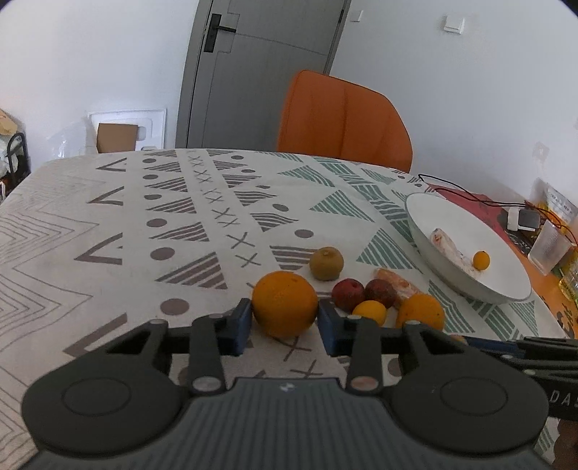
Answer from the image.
Question: Which one is closer to the lens, the large orange at 285,303 or the tabletop at 108,224, in this image?
Answer: Pretty sure it's the large orange.

Question: I want to know how far the orange chair at 343,119 is from the camera.
Answer: Maybe 71.9 cm.

Question: Out of pixel 107,106 and pixel 333,239, which is closer in?
Answer: Pixel 333,239 is nearer.

Question: Compute the depth of pixel 379,37 in camera coordinates.
Answer: It's 105.7 cm away.

Question: Of the two, pixel 152,70 and pixel 441,202, which is closest to the camera?
Answer: Pixel 441,202 is nearer.

